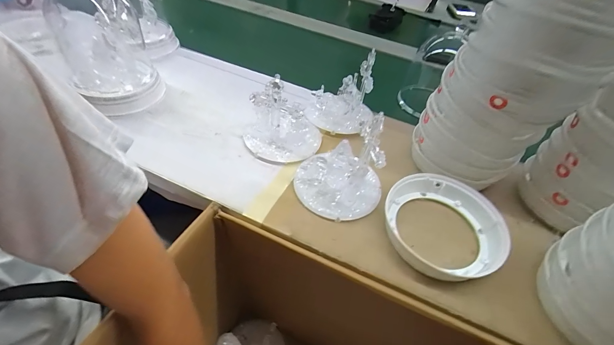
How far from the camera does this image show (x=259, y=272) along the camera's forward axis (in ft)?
2.14

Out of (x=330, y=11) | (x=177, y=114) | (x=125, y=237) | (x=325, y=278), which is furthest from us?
(x=330, y=11)

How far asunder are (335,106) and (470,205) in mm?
291

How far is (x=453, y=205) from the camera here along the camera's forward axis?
0.46 m

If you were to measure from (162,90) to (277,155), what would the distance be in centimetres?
27.5

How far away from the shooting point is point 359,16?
105.1 cm

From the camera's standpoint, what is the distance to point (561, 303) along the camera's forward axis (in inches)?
13.11

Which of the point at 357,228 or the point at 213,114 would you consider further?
the point at 213,114

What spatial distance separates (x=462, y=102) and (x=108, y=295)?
0.46 metres

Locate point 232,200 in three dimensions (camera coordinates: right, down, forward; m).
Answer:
(-0.105, 0.039, 0.430)

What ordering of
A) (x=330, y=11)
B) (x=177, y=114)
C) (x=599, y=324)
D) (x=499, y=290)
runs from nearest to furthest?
(x=599, y=324), (x=499, y=290), (x=177, y=114), (x=330, y=11)

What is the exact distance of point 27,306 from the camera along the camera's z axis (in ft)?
1.19

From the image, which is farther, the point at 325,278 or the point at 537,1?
the point at 325,278

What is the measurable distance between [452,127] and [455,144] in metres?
0.02

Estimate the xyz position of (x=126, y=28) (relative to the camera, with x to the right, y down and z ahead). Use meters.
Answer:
(-0.300, -0.239, 0.505)

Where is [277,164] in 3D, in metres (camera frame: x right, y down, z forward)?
(-0.047, -0.012, 0.485)

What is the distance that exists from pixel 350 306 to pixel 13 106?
603 mm

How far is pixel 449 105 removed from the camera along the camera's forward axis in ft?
1.40

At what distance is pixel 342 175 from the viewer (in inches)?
18.06

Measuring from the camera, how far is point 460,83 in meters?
0.40

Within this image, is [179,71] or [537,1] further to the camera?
[179,71]

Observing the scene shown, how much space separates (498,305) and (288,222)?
276 mm

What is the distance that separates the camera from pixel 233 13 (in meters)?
0.90
